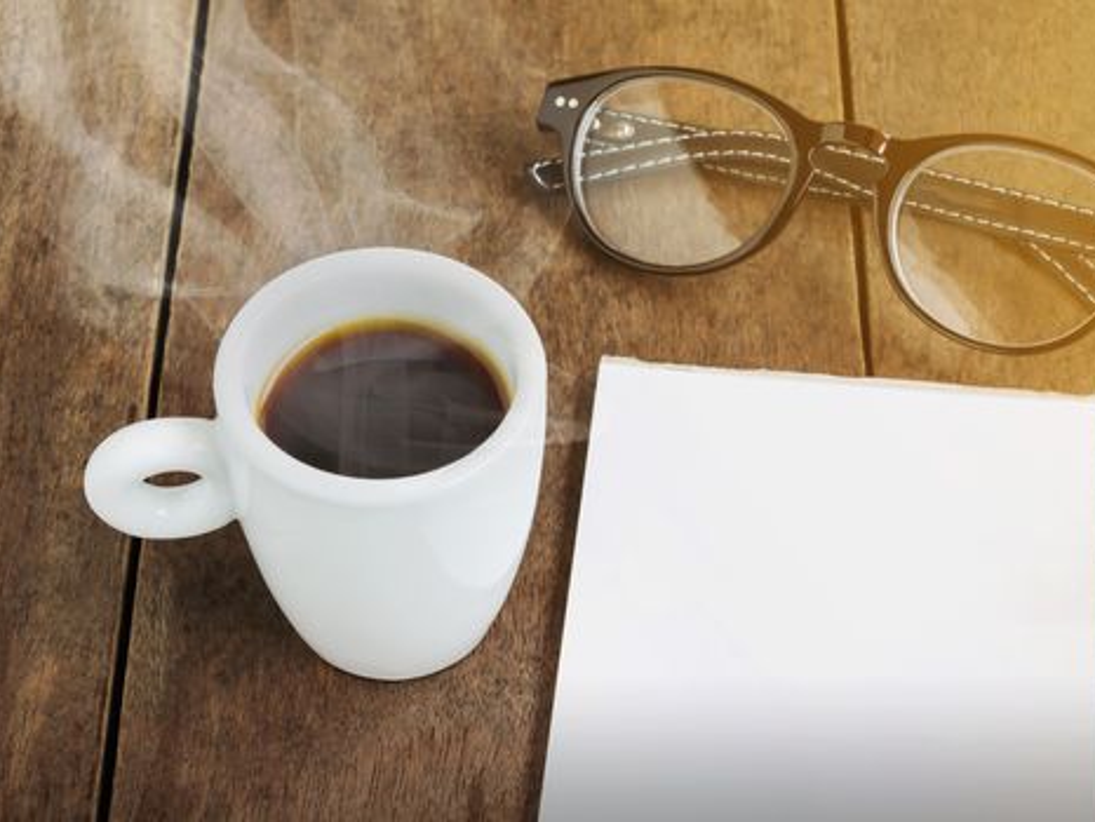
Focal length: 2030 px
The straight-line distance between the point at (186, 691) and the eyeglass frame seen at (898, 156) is 7.4 inches.
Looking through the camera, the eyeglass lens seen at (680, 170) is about 17.6 inches away.
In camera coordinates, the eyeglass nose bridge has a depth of 17.3 inches.
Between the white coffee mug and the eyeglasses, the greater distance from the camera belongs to the eyeglasses.
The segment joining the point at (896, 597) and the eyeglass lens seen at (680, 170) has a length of 4.3 inches.
